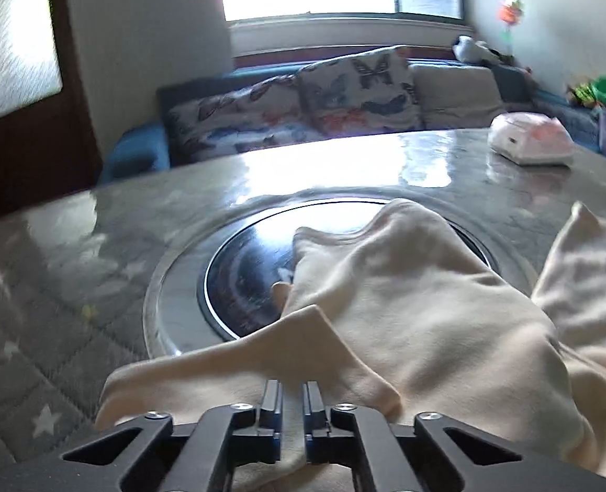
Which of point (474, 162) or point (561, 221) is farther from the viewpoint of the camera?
point (474, 162)

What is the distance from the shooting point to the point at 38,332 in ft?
0.83

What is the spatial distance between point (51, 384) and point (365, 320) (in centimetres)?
20.8

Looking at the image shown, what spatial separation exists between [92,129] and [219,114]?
69.1cm

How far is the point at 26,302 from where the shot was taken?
0.29m

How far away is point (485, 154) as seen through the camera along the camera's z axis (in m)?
0.54

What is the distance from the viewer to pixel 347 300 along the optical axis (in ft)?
0.74

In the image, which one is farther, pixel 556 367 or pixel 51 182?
pixel 51 182

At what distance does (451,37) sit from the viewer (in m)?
2.69

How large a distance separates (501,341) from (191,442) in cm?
14.4

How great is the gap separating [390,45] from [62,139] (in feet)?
7.48

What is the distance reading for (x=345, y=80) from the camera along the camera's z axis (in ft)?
5.95

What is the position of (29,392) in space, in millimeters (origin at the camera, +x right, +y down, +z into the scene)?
(-184, 92, 200)

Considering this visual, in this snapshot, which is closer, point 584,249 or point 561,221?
point 584,249

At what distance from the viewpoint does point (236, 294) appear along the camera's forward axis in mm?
282

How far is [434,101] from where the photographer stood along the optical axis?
1964 mm

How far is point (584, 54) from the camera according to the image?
5.788 feet

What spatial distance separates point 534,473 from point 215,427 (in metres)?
0.07

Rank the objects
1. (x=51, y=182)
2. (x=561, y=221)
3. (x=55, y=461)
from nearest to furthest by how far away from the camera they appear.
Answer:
(x=55, y=461), (x=561, y=221), (x=51, y=182)

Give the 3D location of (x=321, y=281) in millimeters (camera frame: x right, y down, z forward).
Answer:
(12, 22, 244)

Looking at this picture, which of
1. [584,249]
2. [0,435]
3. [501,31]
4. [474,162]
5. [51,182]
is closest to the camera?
[0,435]

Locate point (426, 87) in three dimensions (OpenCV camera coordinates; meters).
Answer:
(0.674, -0.892, 1.952)

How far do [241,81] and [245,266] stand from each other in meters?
1.69
